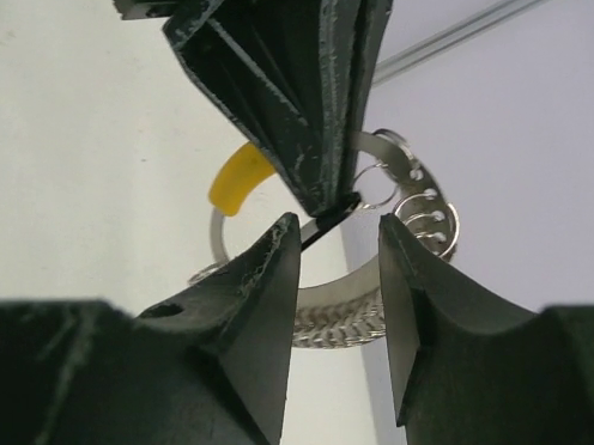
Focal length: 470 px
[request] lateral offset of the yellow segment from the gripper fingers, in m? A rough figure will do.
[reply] Left 0.04 m
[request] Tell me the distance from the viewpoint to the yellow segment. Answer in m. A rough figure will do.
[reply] 0.20 m
